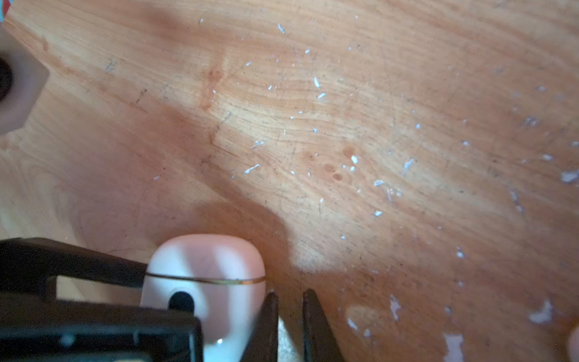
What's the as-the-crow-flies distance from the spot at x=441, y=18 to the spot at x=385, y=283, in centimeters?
11.0 cm.
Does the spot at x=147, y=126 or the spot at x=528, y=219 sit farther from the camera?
The spot at x=147, y=126.
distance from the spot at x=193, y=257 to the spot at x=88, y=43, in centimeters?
21.5 cm.
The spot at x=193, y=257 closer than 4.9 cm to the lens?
No.
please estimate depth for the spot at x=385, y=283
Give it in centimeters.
9.1 cm.
